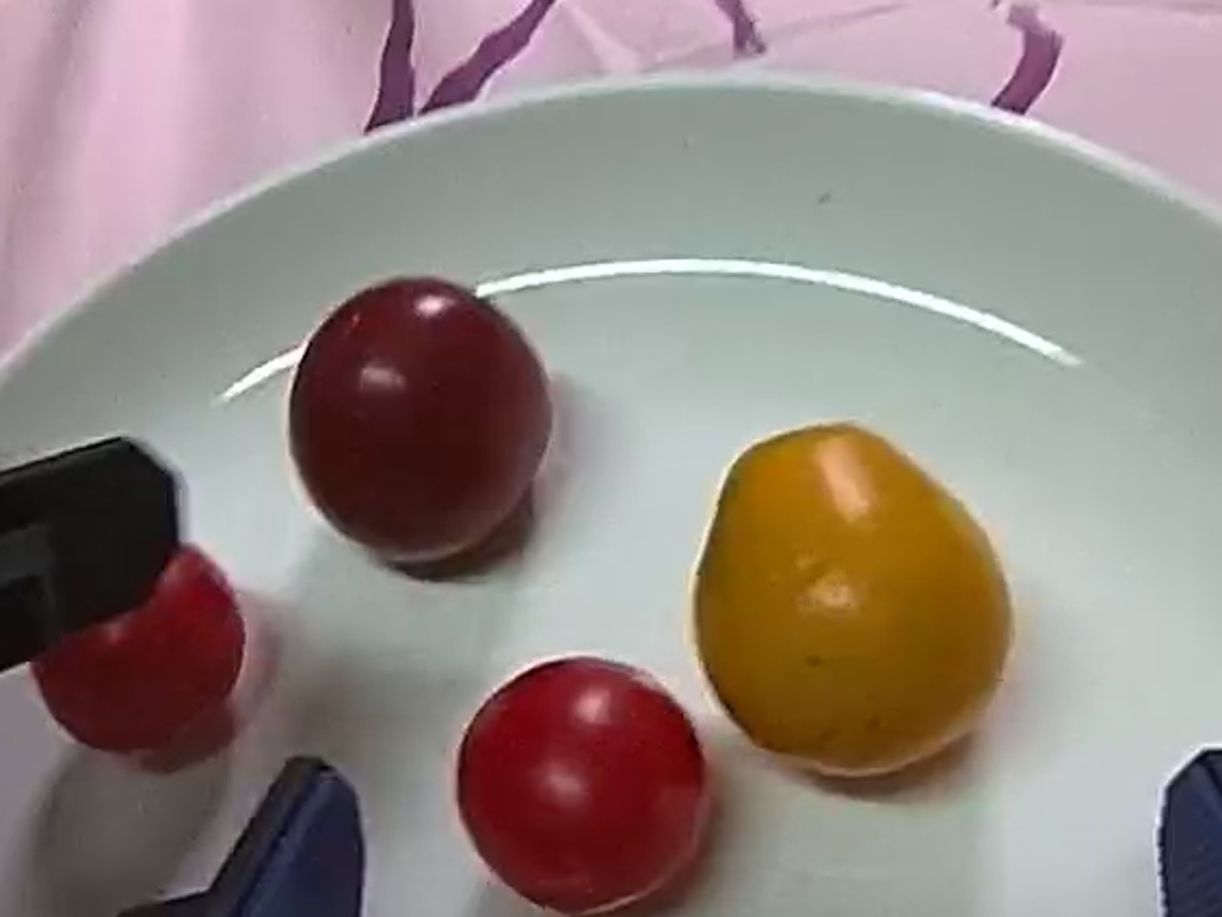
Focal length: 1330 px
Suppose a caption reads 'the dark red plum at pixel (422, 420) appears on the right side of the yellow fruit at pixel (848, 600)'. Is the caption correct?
No.
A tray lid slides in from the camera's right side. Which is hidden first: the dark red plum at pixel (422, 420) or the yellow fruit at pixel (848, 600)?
The yellow fruit.
